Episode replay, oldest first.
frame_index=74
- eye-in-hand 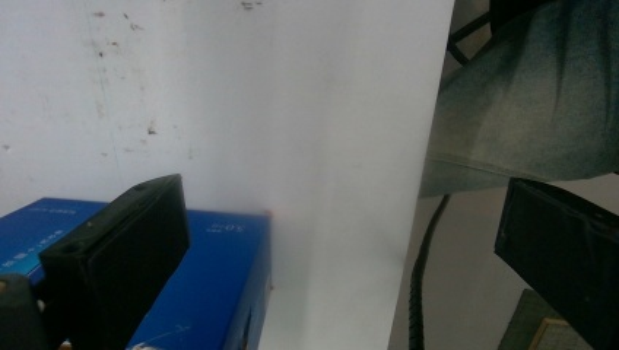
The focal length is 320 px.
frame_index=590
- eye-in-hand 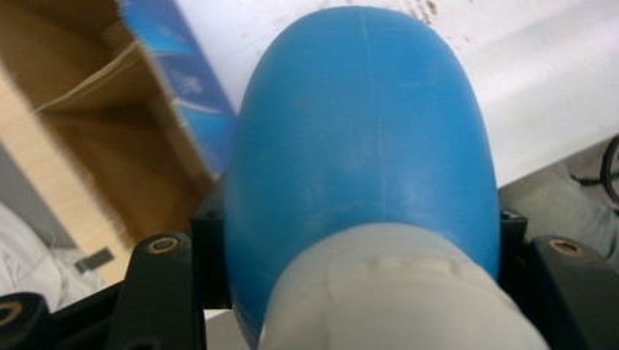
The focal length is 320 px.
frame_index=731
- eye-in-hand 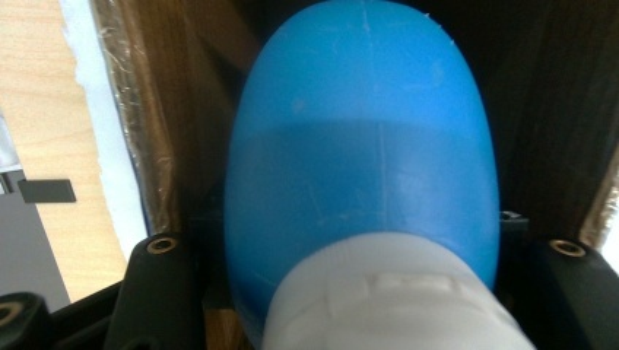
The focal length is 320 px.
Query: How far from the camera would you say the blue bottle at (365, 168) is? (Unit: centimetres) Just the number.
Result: 6.4
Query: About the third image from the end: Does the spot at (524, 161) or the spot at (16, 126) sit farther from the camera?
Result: spot at (524, 161)
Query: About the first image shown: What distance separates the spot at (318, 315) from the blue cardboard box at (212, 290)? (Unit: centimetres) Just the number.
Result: 18.3
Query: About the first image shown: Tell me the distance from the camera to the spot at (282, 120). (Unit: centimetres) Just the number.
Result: 28.5
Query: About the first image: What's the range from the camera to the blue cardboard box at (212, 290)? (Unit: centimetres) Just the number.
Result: 22.4
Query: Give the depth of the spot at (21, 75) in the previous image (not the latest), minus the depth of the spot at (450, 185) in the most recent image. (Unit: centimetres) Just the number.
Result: 16.8
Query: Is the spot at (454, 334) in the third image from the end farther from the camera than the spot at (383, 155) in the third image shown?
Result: yes
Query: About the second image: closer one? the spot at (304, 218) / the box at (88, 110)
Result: spot at (304, 218)
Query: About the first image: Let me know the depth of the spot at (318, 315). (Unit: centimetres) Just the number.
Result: 36.8
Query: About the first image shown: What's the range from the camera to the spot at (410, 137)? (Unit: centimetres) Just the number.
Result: 28.4
